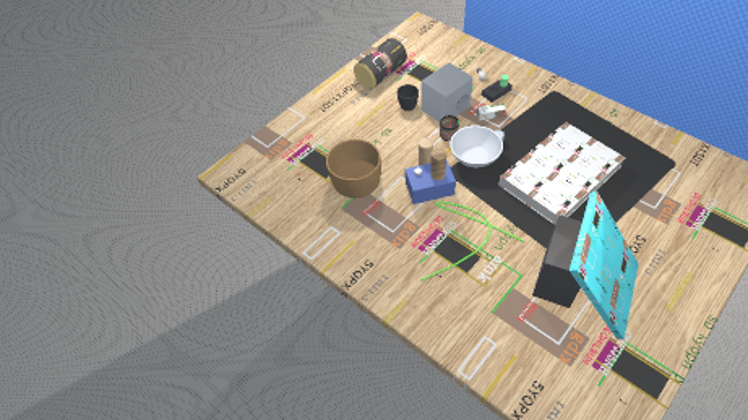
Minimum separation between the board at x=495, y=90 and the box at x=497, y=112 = 2.8 cm
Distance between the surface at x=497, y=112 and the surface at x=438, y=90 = 14.3 cm
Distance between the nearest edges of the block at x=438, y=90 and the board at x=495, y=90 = 4.3 cm
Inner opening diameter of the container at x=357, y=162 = 9.9 cm
